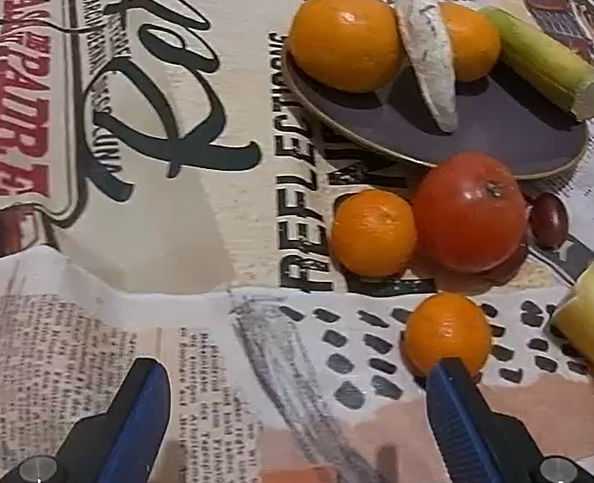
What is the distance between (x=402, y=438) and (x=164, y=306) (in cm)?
10.6

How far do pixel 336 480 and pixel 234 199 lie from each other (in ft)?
0.434

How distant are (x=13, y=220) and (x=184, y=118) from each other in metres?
0.107

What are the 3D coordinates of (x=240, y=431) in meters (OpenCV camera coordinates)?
(-0.019, 0.065, 0.170)

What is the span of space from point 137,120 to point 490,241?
18.8 cm

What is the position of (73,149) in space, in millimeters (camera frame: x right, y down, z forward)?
(-117, -48, 251)

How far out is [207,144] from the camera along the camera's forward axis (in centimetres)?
25.4

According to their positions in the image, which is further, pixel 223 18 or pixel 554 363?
pixel 223 18

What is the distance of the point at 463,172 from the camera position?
0.198 meters

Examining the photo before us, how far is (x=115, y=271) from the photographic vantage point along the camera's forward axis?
211 mm

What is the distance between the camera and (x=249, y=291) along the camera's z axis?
0.207 meters

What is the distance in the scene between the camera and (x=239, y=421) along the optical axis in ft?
0.566

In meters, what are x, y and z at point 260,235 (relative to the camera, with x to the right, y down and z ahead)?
(-0.016, -0.003, 0.225)

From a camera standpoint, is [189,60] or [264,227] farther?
[189,60]

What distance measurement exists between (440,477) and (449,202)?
0.104m

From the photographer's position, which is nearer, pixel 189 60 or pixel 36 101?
pixel 36 101

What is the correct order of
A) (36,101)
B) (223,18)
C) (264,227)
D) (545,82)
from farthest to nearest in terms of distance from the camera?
(223,18)
(545,82)
(36,101)
(264,227)

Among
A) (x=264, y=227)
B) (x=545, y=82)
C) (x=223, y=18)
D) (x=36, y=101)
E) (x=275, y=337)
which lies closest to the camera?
(x=275, y=337)

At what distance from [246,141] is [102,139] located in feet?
0.246

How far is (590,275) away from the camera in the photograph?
0.623 ft

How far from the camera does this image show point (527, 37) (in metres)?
0.297

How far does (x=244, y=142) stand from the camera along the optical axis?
0.258 meters

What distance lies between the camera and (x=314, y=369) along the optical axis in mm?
187
